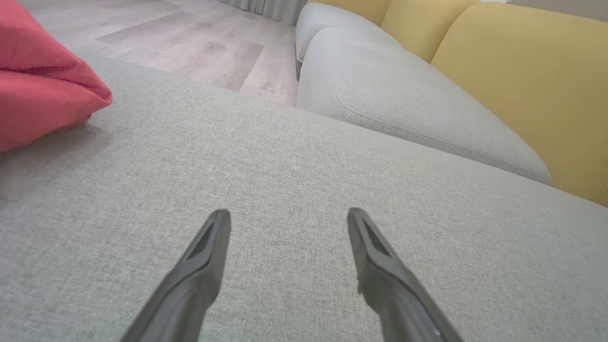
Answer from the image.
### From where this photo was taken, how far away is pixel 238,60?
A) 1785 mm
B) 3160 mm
A

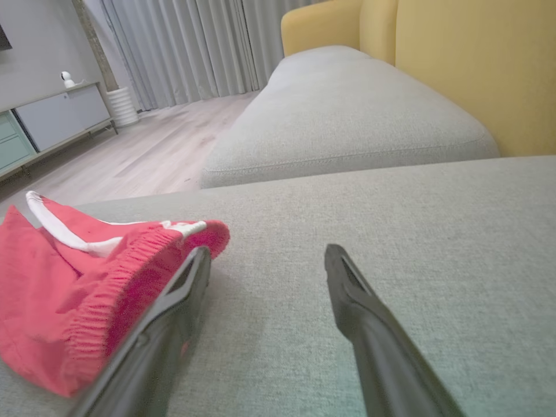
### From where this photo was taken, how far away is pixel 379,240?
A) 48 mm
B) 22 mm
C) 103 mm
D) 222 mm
D

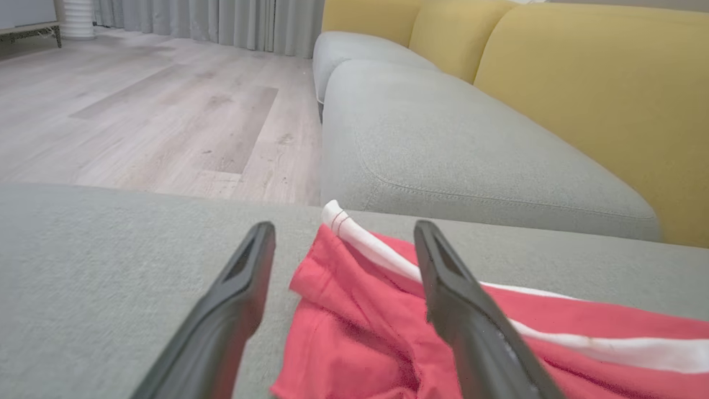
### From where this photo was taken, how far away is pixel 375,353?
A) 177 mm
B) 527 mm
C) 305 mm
A

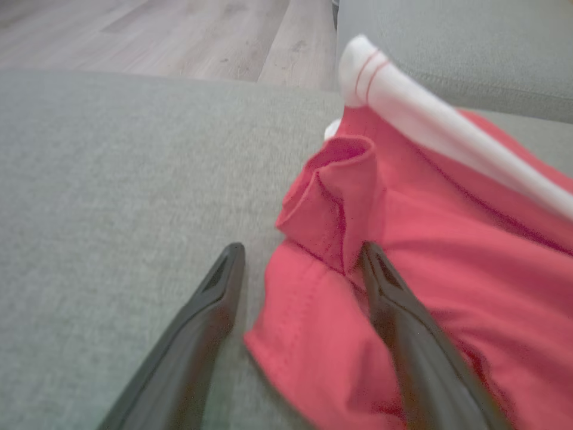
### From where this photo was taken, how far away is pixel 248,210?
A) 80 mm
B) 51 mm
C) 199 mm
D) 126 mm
D

